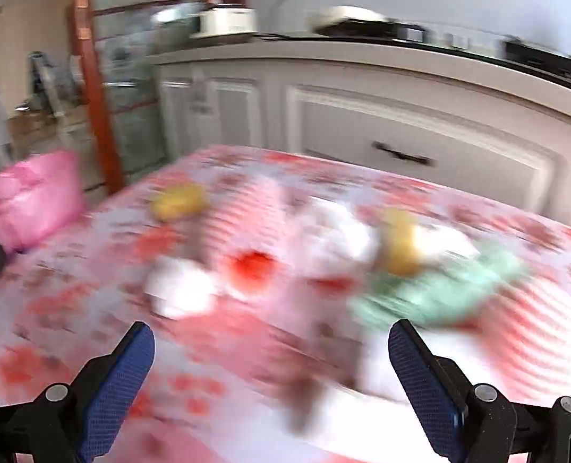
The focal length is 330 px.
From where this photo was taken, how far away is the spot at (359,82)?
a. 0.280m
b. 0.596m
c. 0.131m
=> b. 0.596m
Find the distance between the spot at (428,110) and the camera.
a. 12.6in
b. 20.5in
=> b. 20.5in
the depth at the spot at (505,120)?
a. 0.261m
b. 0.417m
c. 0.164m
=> b. 0.417m
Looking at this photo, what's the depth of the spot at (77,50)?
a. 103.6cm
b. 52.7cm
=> a. 103.6cm
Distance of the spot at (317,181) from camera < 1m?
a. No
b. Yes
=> b. Yes
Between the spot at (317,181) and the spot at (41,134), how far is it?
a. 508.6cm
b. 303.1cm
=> a. 508.6cm
